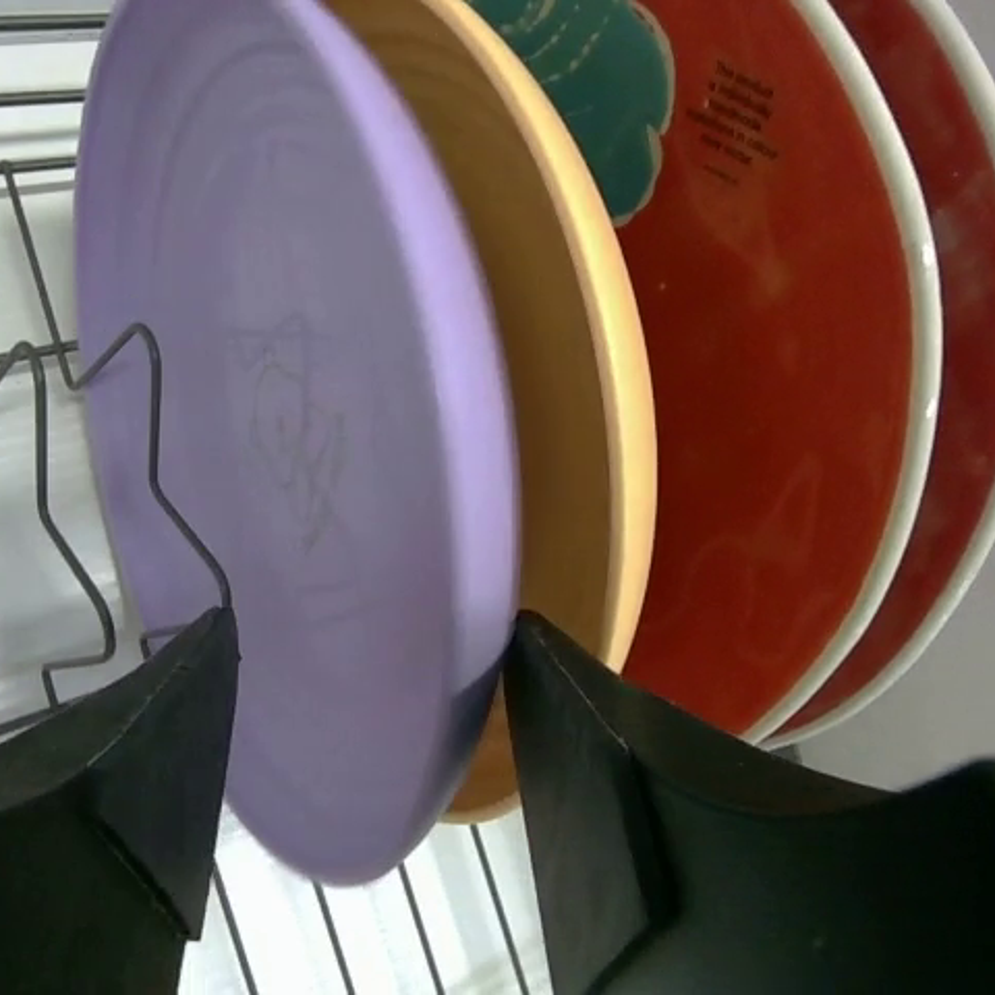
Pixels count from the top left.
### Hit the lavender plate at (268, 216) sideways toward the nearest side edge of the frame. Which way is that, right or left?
left

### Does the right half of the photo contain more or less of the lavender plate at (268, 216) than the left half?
less

